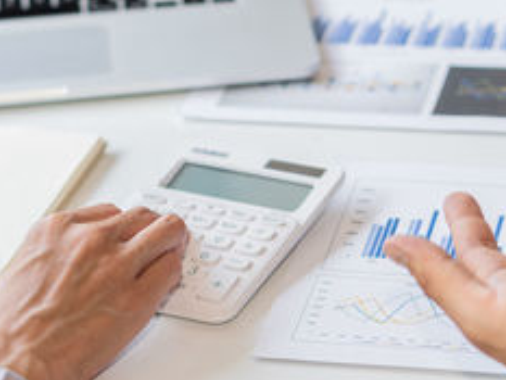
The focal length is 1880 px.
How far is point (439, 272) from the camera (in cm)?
92.1
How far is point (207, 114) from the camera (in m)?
1.162
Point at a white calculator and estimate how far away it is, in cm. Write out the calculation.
Pixel: (235, 224)
Edges: (161, 311), (289, 161)
Size in pixels = sqrt((289 - 161)**2 + (311 - 161)**2) = 197 px
True size ~ 10.8 cm
Distance from the camera = focal length * true size / size in pixels = 1880 * 10.8 / 197 = 103.1 cm
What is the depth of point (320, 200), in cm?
103.9
